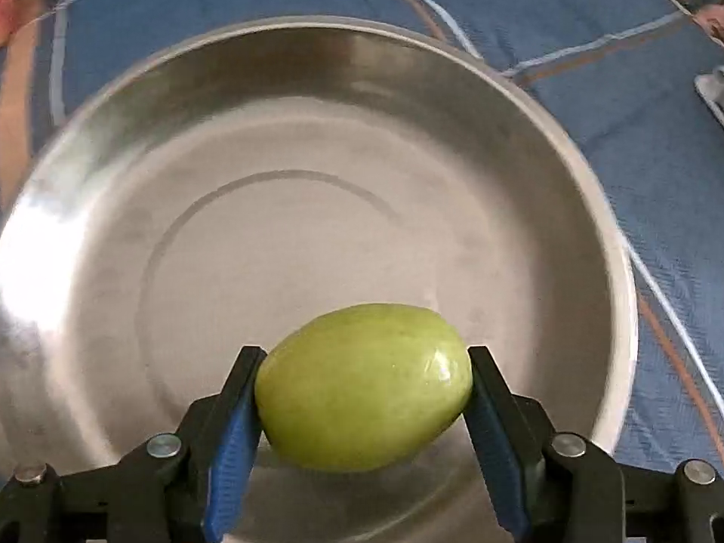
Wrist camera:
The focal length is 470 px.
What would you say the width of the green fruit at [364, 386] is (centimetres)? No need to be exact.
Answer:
Roughly 5 centimetres.
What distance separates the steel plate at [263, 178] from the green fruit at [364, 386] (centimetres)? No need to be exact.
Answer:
My estimate is 12 centimetres.
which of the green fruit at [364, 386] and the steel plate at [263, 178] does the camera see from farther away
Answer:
Farther: the steel plate
